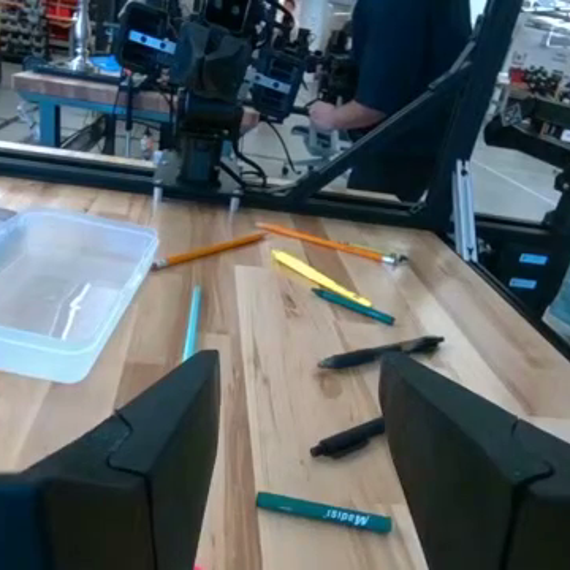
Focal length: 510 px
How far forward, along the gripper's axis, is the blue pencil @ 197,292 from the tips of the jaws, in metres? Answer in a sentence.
Along where the gripper points, the separation between its tips and the blue pencil @ 197,292 is 0.363 m.
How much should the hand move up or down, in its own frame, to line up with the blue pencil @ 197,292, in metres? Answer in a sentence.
The up/down move of the end effector in its own frame that lines it up with the blue pencil @ 197,292 is 0.114 m down.
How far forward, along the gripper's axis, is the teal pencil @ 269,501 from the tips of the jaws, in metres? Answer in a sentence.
Along where the gripper points, the separation between its tips and the teal pencil @ 269,501 is 0.126 m.
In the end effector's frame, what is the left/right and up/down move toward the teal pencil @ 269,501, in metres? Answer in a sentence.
To center the teal pencil @ 269,501 on the tool axis, the gripper moves 0.006 m to the left and 0.148 m down.
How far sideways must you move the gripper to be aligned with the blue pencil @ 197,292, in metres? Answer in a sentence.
Seen from the wrist camera, the blue pencil @ 197,292 is offset from the fingertips by 0.073 m to the left.
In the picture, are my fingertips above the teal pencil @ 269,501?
Yes.
